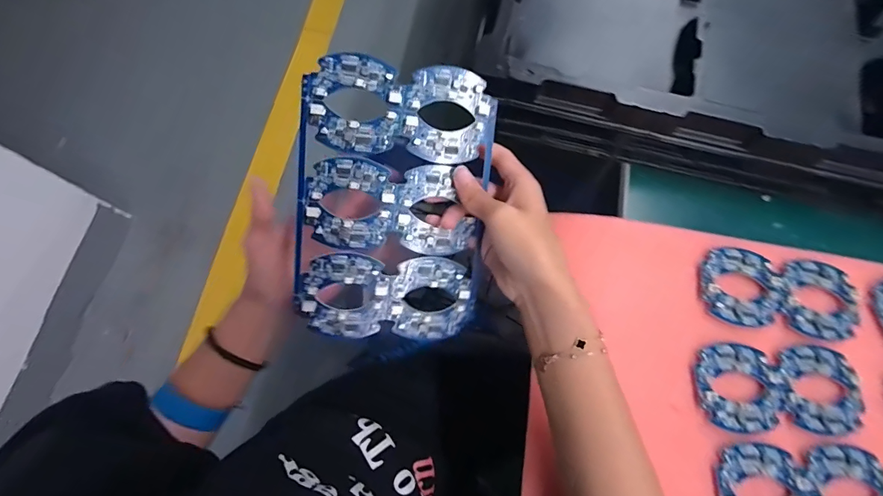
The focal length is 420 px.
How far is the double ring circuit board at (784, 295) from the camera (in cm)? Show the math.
Edges: (698, 278), (857, 306)
Real size ~ 13.6 cm
Apparent size = sqrt((857 - 698)**2 + (306 - 278)**2) = 161 px
Distance from the camera = focal length * real size / apparent size = 420 * 13.6 / 161 = 35.5 cm
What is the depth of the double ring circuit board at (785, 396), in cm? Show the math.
Edges: (694, 387), (860, 391)
Real size ~ 13.0 cm
Apparent size = sqrt((860 - 694)**2 + (391 - 387)**2) = 166 px
Distance from the camera = focal length * real size / apparent size = 420 * 13.0 / 166 = 32.9 cm
